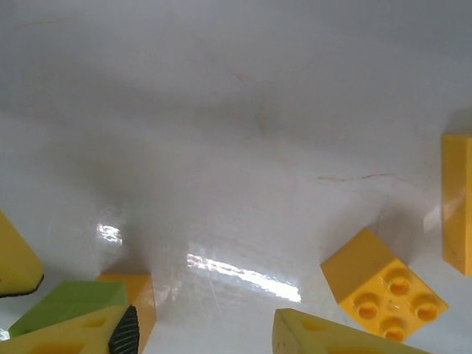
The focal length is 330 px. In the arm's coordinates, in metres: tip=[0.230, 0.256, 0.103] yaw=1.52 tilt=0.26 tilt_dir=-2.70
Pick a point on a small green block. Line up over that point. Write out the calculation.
Small green block: at (76, 298)
Going straight down, the gripper lands at: (224, 226)
Offset right in the image ≈ -0.059 m
Offset up in the image ≈ -0.018 m
Image right, in the arm's axes = (cos(yaw), sin(yaw)) = (cos(1.52), sin(1.52)) = (0.051, 0.999)
Image up, in the arm's axes = (-sin(yaw), cos(yaw)) = (-0.999, 0.051)
Move = offset right * image right + offset up * image up = -0.059 * (0.051, 0.999) + (-0.018) * (-0.999, 0.051) = (0.015, -0.060) m
New position = tip + move = (0.230, 0.256) + (0.015, -0.060) = (0.245, 0.196) m
Distance to move = sqrt(0.015^2 + (-0.060)^2) = 0.062 m
Lined up before moving (within 0.02 m)? 0.062 >= 0.02, so no
